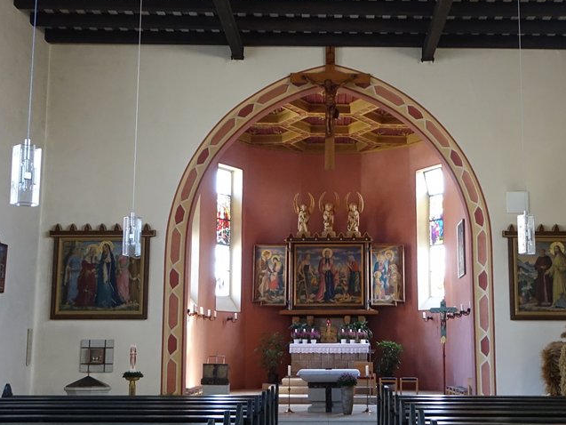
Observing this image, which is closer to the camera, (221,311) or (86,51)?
(86,51)

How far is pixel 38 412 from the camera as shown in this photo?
7.29 m

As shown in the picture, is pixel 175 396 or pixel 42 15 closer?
pixel 175 396

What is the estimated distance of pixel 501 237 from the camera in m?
13.1

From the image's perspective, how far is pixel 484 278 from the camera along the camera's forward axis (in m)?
13.2

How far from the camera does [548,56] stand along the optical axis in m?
13.6

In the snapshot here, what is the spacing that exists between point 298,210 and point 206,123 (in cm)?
624

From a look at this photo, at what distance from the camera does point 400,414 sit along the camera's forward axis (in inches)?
304

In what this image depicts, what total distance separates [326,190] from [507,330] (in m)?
8.32

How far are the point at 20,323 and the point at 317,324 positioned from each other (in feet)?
25.1

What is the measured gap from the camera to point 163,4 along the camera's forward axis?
12.6m

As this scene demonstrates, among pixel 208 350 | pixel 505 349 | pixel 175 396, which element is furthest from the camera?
pixel 208 350

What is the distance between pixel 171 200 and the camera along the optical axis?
13481 millimetres

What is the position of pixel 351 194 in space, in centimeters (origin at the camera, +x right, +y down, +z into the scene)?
(171, -45, 2023)

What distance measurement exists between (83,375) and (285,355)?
636cm

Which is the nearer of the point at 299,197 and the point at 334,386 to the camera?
the point at 334,386

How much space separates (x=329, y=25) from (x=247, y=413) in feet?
24.7

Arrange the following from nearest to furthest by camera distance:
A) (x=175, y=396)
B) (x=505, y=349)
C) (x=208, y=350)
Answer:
(x=175, y=396) → (x=505, y=349) → (x=208, y=350)

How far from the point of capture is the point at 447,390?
15534 mm

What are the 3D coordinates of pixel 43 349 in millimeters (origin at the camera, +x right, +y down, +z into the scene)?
(-3819, 2195, 13271)

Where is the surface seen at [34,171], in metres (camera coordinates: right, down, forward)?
(-2.29, -0.38, 7.70)

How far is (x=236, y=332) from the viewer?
61.2 feet

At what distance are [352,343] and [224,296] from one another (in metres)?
3.37
